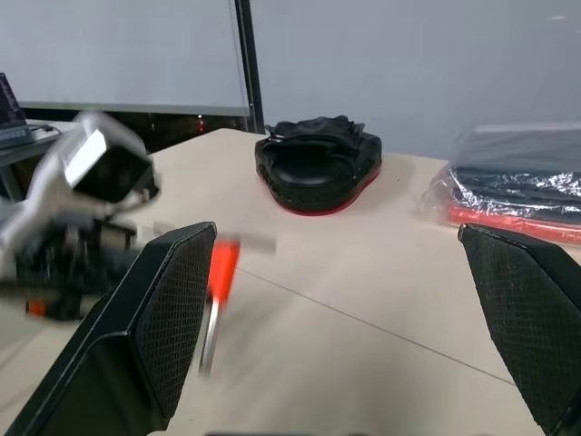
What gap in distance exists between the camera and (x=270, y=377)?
25.0 cm

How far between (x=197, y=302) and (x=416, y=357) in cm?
21.8

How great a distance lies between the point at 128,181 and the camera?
208mm

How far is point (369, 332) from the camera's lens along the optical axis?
0.914 ft

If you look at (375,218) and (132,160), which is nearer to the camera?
(132,160)

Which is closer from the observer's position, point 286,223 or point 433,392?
point 433,392

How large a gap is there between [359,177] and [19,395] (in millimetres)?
413

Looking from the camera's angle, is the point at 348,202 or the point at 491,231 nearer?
the point at 491,231

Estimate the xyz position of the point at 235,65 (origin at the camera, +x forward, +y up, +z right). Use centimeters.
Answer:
(96.2, 40.7, -14.4)

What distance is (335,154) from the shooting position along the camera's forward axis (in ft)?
1.579

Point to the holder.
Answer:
(220, 267)

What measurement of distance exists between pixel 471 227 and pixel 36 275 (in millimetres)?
192

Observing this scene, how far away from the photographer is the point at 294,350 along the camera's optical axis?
270mm

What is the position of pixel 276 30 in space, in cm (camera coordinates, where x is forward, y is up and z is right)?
(85.6, 44.8, -3.0)

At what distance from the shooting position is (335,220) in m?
0.439

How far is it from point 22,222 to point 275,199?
1.056 feet

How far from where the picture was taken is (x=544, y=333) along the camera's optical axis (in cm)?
6.8

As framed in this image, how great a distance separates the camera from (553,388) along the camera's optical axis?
0.217 feet
